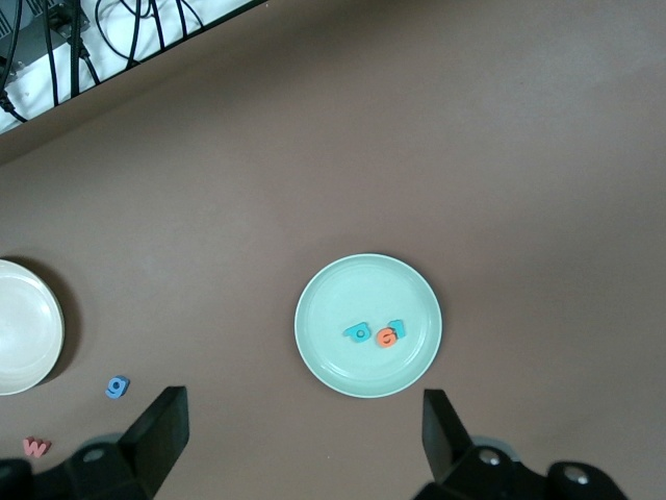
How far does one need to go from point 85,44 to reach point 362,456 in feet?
2.328

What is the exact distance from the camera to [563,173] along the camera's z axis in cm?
54.3

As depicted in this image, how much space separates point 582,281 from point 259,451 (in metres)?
0.521

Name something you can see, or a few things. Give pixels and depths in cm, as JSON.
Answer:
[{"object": "cream plate", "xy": [26, 326], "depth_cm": 59.0}, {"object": "green plate", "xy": [369, 326], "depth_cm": 56.6}]

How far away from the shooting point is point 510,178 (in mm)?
547

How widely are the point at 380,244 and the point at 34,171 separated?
511 millimetres

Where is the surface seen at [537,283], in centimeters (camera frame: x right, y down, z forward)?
(28.0, 4.4, 55.5)

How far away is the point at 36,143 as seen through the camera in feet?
1.892

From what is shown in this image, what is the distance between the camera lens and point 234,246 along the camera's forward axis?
572 millimetres

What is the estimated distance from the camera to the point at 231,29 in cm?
55.2

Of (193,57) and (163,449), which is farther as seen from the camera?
(193,57)

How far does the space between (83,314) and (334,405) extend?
0.394m

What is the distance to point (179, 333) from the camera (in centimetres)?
58.6

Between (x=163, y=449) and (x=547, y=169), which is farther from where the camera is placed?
(x=547, y=169)

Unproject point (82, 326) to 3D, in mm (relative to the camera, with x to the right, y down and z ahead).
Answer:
(-375, 111, 593)

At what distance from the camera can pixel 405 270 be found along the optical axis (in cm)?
54.7

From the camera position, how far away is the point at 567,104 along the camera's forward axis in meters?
0.536

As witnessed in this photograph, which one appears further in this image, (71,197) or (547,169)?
(71,197)
